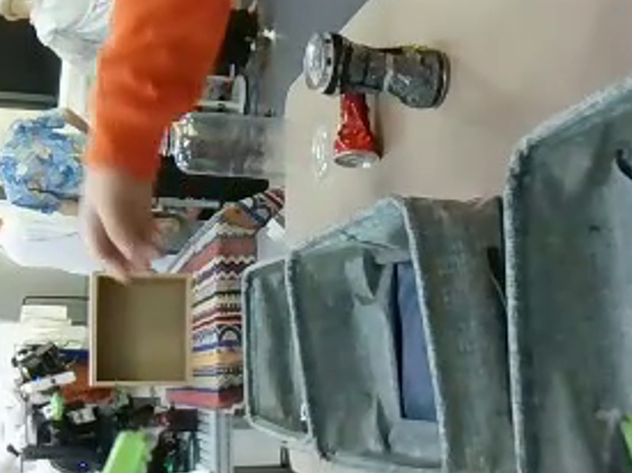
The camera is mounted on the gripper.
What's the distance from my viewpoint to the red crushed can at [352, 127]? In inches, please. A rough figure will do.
The red crushed can at [352, 127] sits about 36 inches away.
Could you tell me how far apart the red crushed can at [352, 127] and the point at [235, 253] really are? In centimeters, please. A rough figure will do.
It's about 155 centimeters.
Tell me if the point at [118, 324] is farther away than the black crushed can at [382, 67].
Yes
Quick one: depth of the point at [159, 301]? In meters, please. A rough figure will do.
Somewhere near 2.91 meters.
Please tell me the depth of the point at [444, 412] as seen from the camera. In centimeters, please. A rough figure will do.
About 55 centimeters.
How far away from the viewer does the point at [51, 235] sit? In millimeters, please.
Close to 4964 millimeters.
